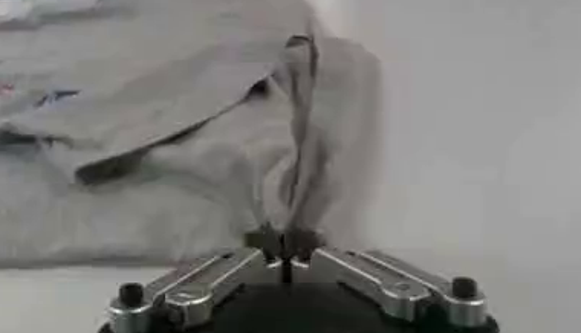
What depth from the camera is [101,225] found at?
251 mm

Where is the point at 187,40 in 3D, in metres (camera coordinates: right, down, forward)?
(-0.081, -0.098, 0.385)

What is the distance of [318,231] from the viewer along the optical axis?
0.243m

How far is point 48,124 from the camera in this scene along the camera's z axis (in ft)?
0.988

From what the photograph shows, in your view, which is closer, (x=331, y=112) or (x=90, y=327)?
(x=90, y=327)

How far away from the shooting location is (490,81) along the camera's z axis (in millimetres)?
336

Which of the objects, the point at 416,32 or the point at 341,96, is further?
the point at 416,32

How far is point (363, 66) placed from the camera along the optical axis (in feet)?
1.183

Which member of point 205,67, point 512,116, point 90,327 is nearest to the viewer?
point 90,327

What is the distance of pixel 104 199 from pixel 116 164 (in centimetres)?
2.3

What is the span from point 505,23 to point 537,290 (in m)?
0.257

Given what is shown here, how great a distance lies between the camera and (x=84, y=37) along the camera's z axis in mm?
397

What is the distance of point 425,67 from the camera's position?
1.161 feet

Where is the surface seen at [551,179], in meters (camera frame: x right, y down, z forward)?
(0.132, 0.006, 0.262)

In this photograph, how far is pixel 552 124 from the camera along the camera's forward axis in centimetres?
29.7

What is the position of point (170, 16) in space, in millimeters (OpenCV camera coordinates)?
(-103, -128, 420)

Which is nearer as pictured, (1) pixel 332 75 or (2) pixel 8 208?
(2) pixel 8 208

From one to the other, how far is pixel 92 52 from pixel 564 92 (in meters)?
0.331

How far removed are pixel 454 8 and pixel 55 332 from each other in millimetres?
383

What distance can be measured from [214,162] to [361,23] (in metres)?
0.216

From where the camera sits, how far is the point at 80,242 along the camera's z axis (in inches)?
9.58

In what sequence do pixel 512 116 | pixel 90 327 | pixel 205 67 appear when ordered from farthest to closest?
pixel 205 67
pixel 512 116
pixel 90 327

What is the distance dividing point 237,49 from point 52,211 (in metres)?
0.169
